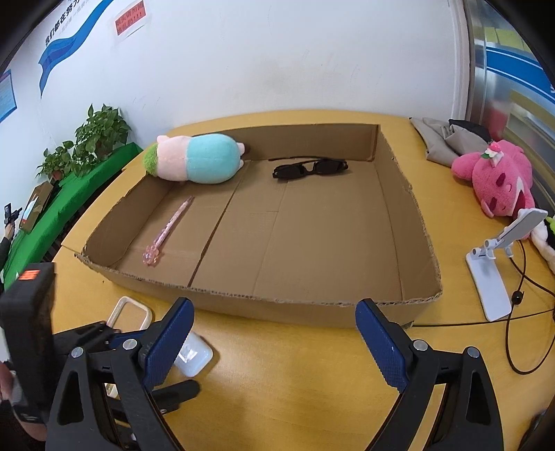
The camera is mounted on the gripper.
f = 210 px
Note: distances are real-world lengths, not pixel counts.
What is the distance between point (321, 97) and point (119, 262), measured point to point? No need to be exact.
Around 79 centimeters.
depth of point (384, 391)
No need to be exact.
Roughly 14 centimeters.
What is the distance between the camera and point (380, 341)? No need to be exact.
About 8 centimeters.
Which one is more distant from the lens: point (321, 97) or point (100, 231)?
It would be point (321, 97).
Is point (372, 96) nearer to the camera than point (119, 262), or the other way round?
Point (119, 262) is closer.
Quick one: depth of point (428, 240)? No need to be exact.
Estimated at 15 centimeters.
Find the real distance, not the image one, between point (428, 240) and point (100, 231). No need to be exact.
About 42 centimeters, straight-line.
